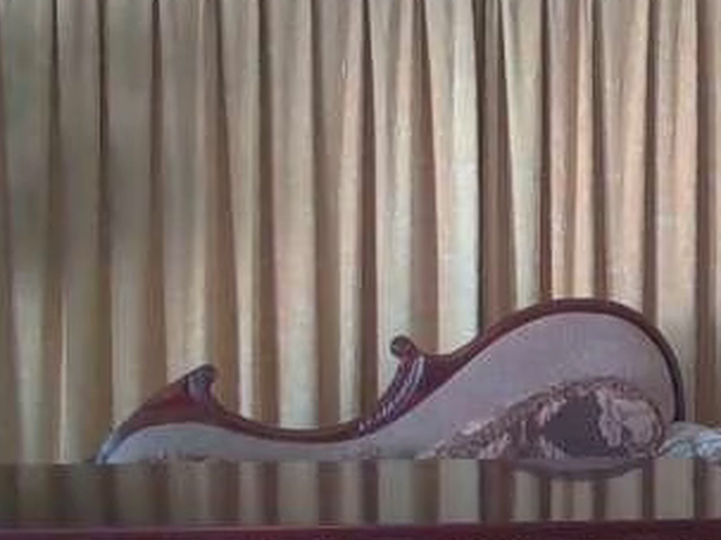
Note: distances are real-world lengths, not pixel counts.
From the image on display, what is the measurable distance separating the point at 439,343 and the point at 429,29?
106.8 centimetres

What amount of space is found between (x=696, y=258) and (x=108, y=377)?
2.064m

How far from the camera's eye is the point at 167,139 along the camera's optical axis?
329.3 centimetres

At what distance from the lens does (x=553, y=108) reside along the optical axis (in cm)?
322.2

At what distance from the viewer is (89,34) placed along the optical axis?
3315mm

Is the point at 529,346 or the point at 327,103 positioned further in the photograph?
the point at 327,103

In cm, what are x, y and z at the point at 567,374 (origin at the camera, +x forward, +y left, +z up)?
(252.4, -57.5, -29.0)

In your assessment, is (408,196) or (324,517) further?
(408,196)

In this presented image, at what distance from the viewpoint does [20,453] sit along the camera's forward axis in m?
3.235

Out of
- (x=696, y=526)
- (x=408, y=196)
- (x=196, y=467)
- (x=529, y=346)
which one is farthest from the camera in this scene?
(x=408, y=196)

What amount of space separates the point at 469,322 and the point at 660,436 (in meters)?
0.924

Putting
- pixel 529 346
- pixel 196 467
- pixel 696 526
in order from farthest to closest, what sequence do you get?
pixel 529 346, pixel 196 467, pixel 696 526

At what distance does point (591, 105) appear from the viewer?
3.221 meters

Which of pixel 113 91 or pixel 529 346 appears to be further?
pixel 113 91

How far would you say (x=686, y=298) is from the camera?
313.2 centimetres

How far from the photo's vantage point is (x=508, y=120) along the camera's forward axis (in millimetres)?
3228

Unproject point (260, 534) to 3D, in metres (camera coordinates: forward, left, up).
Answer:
(1.059, 0.111, -0.300)

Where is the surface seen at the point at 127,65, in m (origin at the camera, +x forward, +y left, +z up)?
(3.309, 0.759, 0.674)

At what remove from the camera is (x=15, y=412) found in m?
3.289

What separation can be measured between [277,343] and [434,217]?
689mm

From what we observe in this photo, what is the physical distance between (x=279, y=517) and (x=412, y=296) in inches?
83.01

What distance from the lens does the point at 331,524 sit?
106.2 centimetres

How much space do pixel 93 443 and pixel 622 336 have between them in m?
1.818
